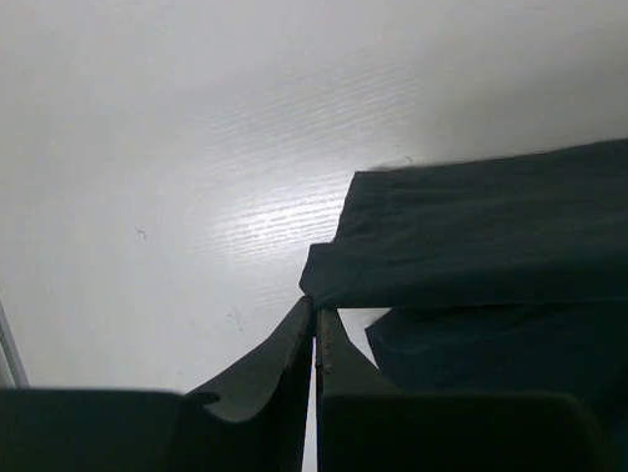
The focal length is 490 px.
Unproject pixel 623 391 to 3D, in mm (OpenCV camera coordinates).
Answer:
(200, 101, 304)

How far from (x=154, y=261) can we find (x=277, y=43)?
0.623 ft

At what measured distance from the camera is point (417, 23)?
0.321m

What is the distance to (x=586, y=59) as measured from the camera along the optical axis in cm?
29.8

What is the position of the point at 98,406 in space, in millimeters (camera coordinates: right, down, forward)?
(-15, 12, 34)

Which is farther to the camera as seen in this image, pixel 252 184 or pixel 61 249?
pixel 61 249

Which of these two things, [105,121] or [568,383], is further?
[105,121]

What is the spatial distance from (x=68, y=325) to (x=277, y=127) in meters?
0.248

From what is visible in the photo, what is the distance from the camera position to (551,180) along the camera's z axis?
0.299 meters

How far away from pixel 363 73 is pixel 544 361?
0.745 feet

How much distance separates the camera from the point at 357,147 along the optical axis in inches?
13.39

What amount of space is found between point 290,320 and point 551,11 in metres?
0.285

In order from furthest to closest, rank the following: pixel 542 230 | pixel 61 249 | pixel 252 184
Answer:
1. pixel 61 249
2. pixel 252 184
3. pixel 542 230

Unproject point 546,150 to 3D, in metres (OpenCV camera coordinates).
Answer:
(0.150, -0.055, 0.310)

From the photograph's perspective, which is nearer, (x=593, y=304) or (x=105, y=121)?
(x=593, y=304)

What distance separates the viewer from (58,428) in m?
0.033

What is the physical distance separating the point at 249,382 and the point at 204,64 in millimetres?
323

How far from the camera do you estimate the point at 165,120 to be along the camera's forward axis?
374mm

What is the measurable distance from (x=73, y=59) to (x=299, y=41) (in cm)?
18.2

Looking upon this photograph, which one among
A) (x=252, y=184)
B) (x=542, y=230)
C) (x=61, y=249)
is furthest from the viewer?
(x=61, y=249)

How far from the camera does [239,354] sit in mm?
383

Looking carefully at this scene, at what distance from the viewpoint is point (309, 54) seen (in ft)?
1.118

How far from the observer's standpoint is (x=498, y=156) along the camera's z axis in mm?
318
